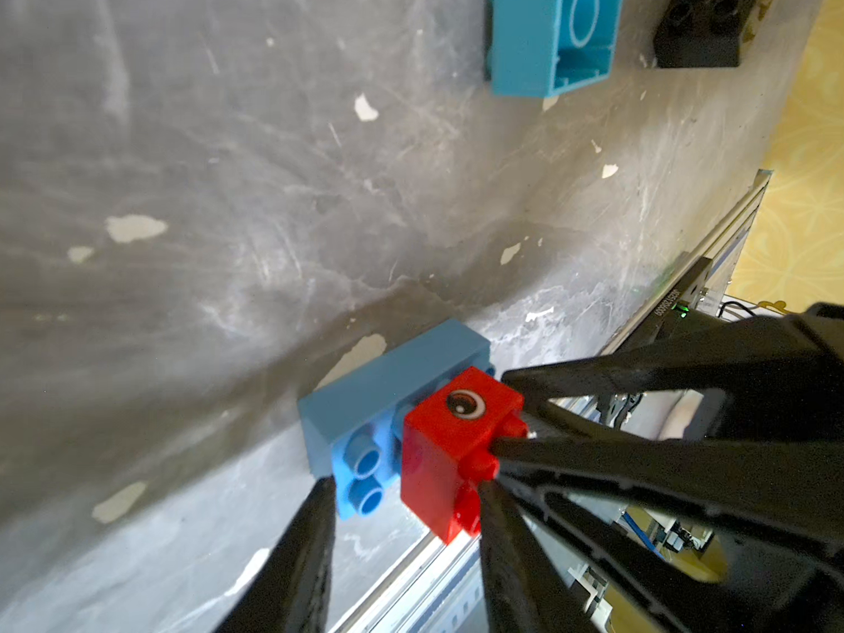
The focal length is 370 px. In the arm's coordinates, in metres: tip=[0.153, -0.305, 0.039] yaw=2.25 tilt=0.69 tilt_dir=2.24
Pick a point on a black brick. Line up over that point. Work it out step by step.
Black brick: pixel (702, 16)
Going straight down, the gripper lands at: (376, 471)
Gap right in the picture ≈ 0.183 m
Gap up in the picture ≈ 0.112 m
Picture right, in the arm's axes = (cos(yaw), sin(yaw)) = (cos(2.25), sin(2.25)) = (-0.628, 0.778)
Picture up, in the arm's axes = (-sin(yaw), cos(yaw)) = (-0.778, -0.628)
Move = gap right × picture right + gap up × picture up = 0.183 × (-0.628, 0.778) + 0.112 × (-0.778, -0.628) = (-0.202, 0.072) m
New position = tip + move = (0.153, -0.305) + (-0.202, 0.072) = (-0.049, -0.233) m
Length of the move = √((-0.202)² + 0.072²) = 0.214 m
Lined up before the move (within 0.02 m)? 0.214 ≥ 0.02, so no
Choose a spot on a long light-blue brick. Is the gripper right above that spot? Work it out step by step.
Long light-blue brick: pixel (383, 392)
Going straight down, the gripper lands at: (376, 471)
Gap right in the picture ≈ 0.010 m
Gap up in the picture ≈ 0.014 m
Picture right, in the arm's axes = (cos(yaw), sin(yaw)) = (cos(2.25), sin(2.25)) = (-0.628, 0.778)
Picture up, in the arm's axes = (-sin(yaw), cos(yaw)) = (-0.778, -0.628)
Move = gap right × picture right + gap up × picture up = 0.010 × (-0.628, 0.778) + 0.014 × (-0.778, -0.628) = (-0.017, -0.001) m
New position = tip + move = (0.153, -0.305) + (-0.017, -0.001) = (0.136, -0.306) m
Length of the move = √((-0.017)² + (-0.001)²) = 0.017 m
Lined up (within 0.02 m)? 0.017 < 0.02, so yes
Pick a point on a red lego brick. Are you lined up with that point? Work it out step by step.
Red lego brick: pixel (453, 456)
Going straight down, the gripper lands at: (376, 471)
Gap right in the picture ≈ 0.013 m
Gap up in the picture ≈ 0.009 m
Picture right, in the arm's axes = (cos(yaw), sin(yaw)) = (cos(2.25), sin(2.25)) = (-0.628, 0.778)
Picture up, in the arm's axes = (-sin(yaw), cos(yaw)) = (-0.778, -0.628)
Move = gap right × picture right + gap up × picture up = 0.013 × (-0.628, 0.778) + 0.009 × (-0.778, -0.628) = (-0.015, 0.004) m
New position = tip + move = (0.153, -0.305) + (-0.015, 0.004) = (0.138, -0.301) m
Length of the move = √((-0.015)² + 0.004²) = 0.016 m
Lined up (within 0.02 m)? 0.016 < 0.02, so yes
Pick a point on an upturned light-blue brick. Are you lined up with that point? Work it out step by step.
Upturned light-blue brick: pixel (550, 28)
Going straight down, the gripper lands at: (376, 471)
Gap right in the picture ≈ 0.057 m
Gap up in the picture ≈ 0.099 m
Picture right, in the arm's axes = (cos(yaw), sin(yaw)) = (cos(2.25), sin(2.25)) = (-0.628, 0.778)
Picture up, in the arm's axes = (-sin(yaw), cos(yaw)) = (-0.778, -0.628)
Move = gap right × picture right + gap up × picture up = 0.057 × (-0.628, 0.778) + 0.099 × (-0.778, -0.628) = (-0.113, -0.018) m
New position = tip + move = (0.153, -0.305) + (-0.113, -0.018) = (0.040, -0.323) m
Length of the move = √((-0.113)² + (-0.018)²) = 0.114 m
Lined up (within 0.02 m)? 0.114 ≥ 0.02, so no
